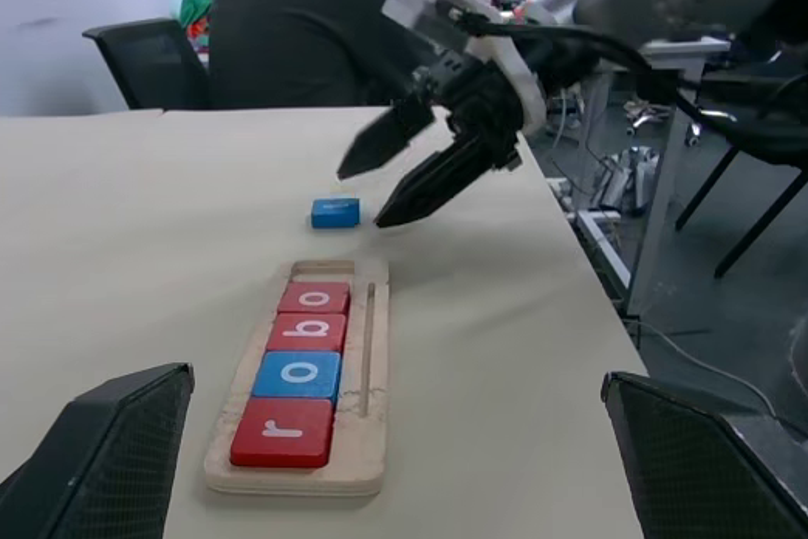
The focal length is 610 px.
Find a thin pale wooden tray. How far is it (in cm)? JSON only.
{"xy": [352, 474], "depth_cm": 21.2}
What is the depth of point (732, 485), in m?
0.069
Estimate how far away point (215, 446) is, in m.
0.228
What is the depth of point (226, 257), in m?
0.385
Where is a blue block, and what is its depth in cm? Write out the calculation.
Location: (287, 374)
Edges: (258, 373), (340, 376)
Size in pixels = √((340 − 258)² + (376 − 373)²) = 82 px
Actual size ≈ 3.5 cm
Distance = focal length × actual size ÷ size in pixels = 610 × 3.5 ÷ 82 = 26.0 cm
